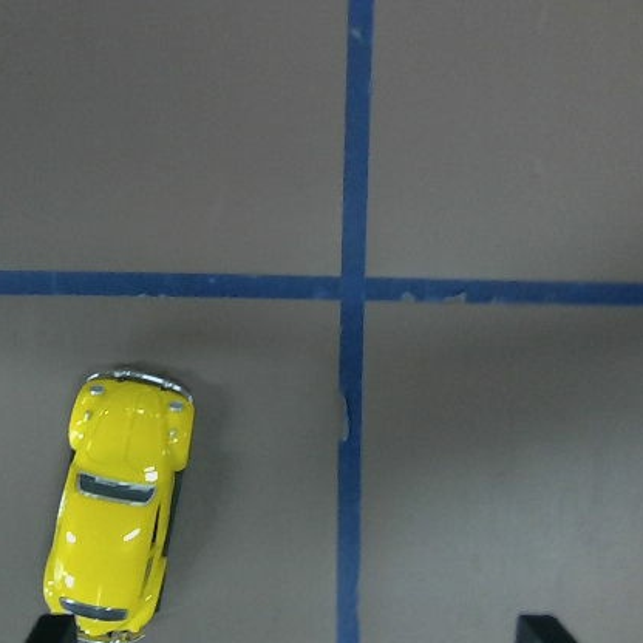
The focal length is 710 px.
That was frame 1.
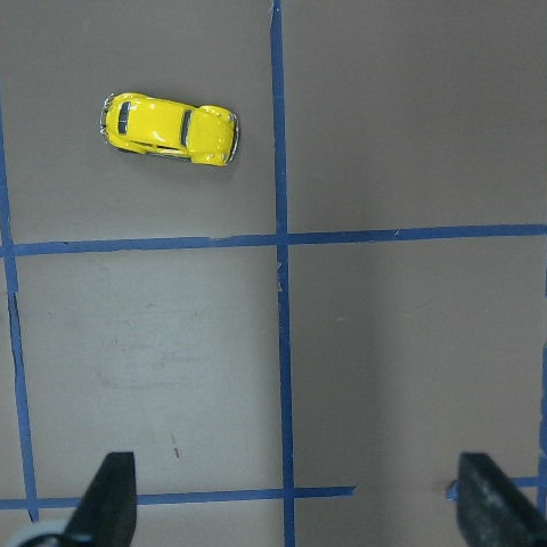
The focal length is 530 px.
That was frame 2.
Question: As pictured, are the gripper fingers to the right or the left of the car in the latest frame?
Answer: Right

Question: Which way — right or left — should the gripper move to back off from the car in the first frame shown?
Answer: Right

